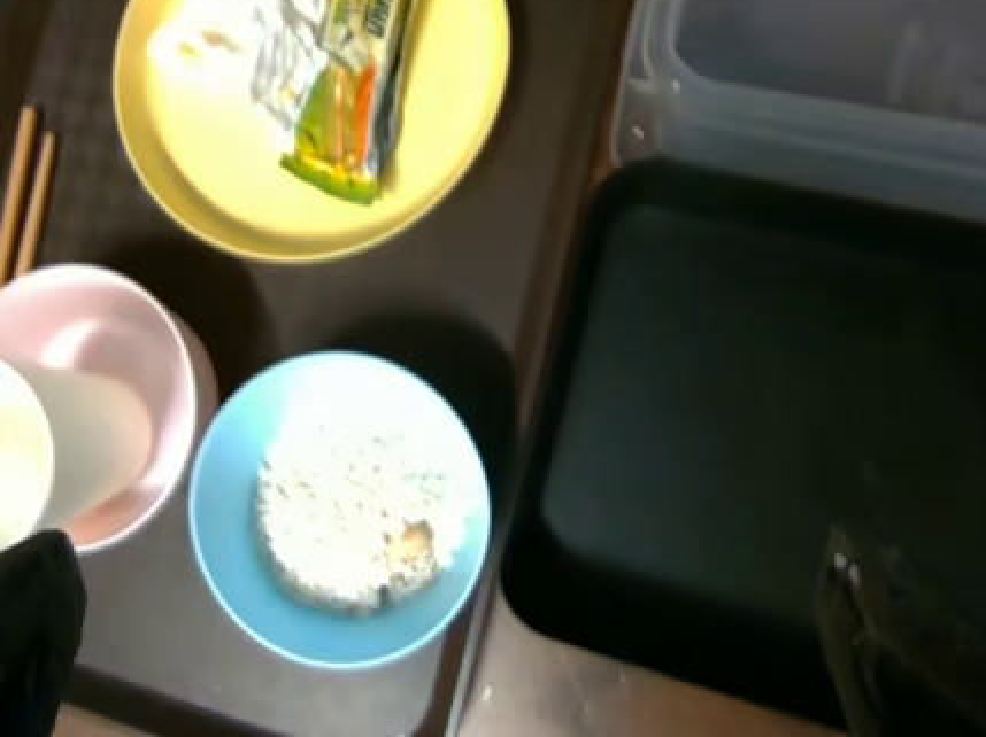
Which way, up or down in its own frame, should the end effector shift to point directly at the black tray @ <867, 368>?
For pointing at the black tray @ <867, 368>, the required vertical shift in the gripper's own frame is down.
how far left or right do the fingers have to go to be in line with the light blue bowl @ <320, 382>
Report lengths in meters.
Measured sideways from the fingers, the position of the light blue bowl @ <320, 382> is 0.050m to the left.
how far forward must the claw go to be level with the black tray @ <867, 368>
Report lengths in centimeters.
The remaining forward travel before the fingers are even with the black tray @ <867, 368> is 19.4cm.
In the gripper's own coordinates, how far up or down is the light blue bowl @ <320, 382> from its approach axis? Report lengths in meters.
The up/down move of the end effector in its own frame that lines it up with the light blue bowl @ <320, 382> is 0.084m down.
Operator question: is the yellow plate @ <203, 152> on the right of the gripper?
No
